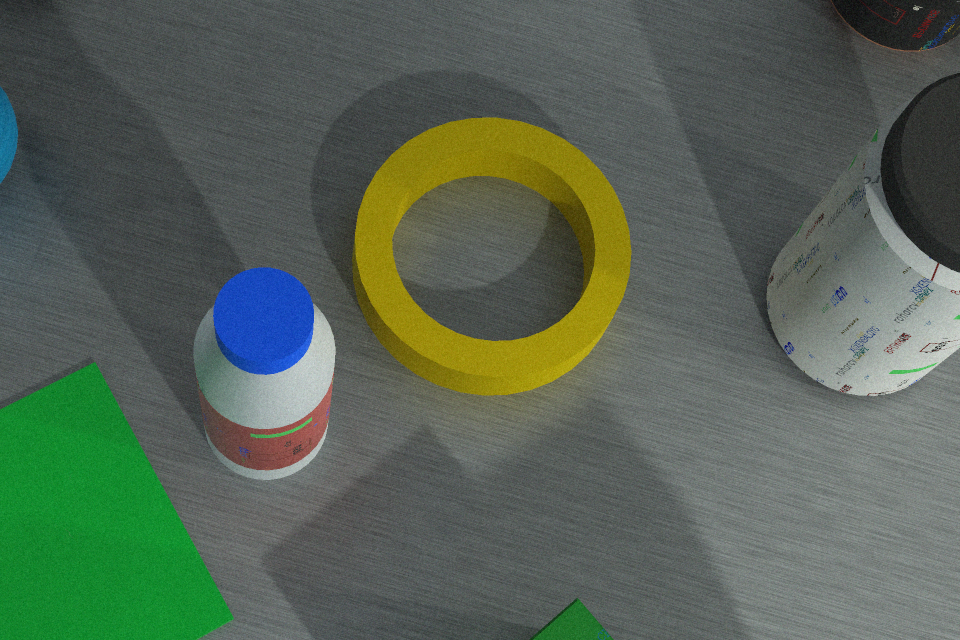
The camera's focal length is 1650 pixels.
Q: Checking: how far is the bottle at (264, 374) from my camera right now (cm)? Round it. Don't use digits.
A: Fifty centimetres.
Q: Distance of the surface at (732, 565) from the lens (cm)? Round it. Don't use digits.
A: Sixty-one centimetres.
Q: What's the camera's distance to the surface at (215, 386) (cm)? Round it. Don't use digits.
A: Fifty-two centimetres.
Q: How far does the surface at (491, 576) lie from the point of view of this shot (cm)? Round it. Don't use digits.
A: Sixty centimetres.
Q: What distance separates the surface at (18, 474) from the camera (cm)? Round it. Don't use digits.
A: Fifty-nine centimetres.
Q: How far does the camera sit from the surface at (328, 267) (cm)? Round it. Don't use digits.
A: Sixty-three centimetres.
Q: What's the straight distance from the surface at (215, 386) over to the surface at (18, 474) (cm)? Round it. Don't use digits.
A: Eleven centimetres.
